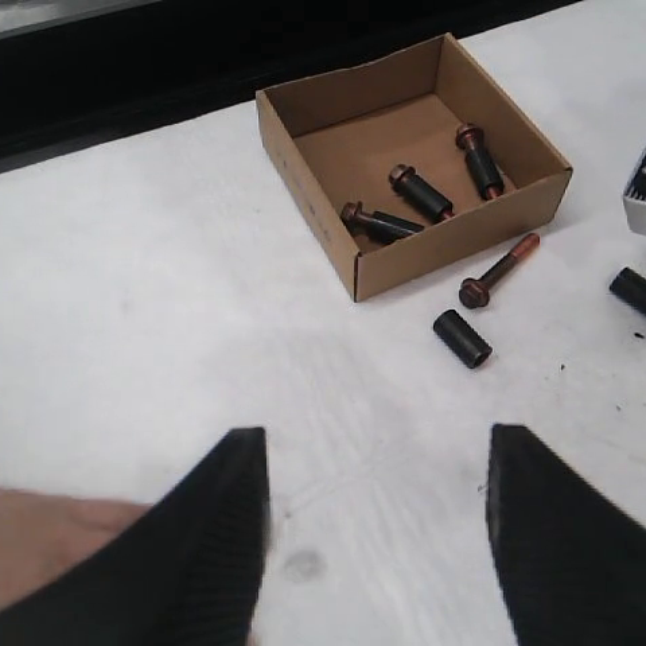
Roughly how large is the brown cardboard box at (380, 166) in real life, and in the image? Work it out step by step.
True size ≈ 15.6 cm
Edge pixels: (296, 202), (518, 109)
Size in the image = √((518 − 296)² + (202 − 109)²) = 241 px
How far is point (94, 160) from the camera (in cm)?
46.6
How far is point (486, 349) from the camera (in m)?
0.375
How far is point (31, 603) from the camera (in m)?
0.067
